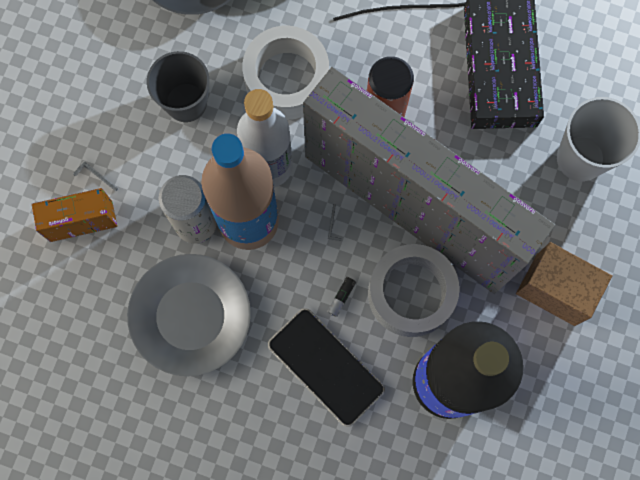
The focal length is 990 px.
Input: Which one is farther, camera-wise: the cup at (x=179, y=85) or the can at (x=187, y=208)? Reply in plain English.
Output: It would be the cup.
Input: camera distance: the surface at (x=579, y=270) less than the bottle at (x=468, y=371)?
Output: no
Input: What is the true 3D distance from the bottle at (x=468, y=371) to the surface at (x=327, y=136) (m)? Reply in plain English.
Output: The distance is about 0.331 meters.
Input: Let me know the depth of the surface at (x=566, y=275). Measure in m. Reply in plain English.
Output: 1.151 meters, roughly.
